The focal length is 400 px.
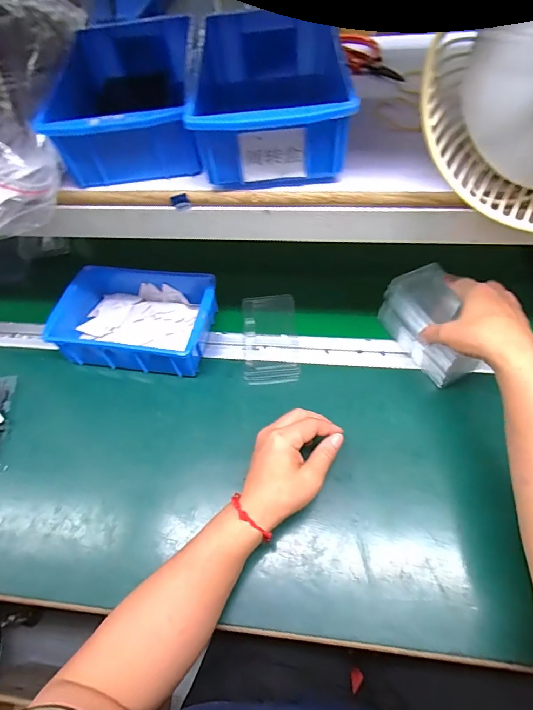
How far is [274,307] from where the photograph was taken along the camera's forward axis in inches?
22.25

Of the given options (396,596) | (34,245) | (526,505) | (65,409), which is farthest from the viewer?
(34,245)

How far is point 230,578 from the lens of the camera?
36.5cm

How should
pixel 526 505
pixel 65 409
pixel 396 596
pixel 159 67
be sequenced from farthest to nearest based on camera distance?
pixel 65 409 → pixel 159 67 → pixel 396 596 → pixel 526 505

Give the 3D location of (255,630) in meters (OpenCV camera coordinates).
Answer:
(-0.011, 0.268, 0.386)

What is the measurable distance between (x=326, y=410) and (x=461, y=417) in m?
0.163

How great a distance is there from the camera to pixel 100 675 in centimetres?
32.9

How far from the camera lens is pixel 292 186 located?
360 mm

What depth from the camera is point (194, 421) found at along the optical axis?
0.505 meters

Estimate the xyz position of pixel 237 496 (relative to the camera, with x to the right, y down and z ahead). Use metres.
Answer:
(-0.028, 0.136, 0.382)

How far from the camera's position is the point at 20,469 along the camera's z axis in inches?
18.93

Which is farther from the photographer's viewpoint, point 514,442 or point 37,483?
point 37,483

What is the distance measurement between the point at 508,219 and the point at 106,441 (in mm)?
478

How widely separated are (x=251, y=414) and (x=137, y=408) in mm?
147

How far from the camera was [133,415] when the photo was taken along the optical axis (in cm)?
50.6

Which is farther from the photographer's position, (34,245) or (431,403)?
(34,245)

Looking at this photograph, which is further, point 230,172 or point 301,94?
point 301,94

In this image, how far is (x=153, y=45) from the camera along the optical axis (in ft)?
1.420

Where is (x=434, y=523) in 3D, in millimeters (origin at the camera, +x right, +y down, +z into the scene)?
(175, 176, 414)

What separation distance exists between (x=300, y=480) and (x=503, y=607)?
22.1cm

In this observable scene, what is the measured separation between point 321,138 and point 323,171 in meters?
0.030

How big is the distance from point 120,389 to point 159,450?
10.4 centimetres

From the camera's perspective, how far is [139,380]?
53.6cm
